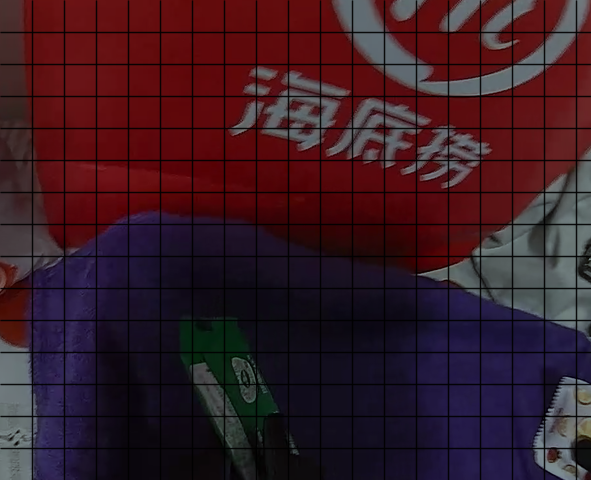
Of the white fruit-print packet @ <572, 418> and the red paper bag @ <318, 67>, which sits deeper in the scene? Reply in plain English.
The white fruit-print packet.
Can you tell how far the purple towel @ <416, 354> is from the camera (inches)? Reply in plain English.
Depth: 7.6 inches.
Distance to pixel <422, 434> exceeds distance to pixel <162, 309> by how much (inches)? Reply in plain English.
Roughly 1.5 inches farther from the camera.
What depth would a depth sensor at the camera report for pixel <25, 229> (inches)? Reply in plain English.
Roughly 5.7 inches from the viewpoint.
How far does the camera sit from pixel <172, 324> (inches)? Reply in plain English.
It's 5.3 inches away.
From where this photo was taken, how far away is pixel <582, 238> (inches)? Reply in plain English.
Somewhere near 8.6 inches.
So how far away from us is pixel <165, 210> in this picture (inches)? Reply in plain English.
About 5.8 inches from the camera.
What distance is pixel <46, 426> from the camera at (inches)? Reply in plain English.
Maybe 3.5 inches.
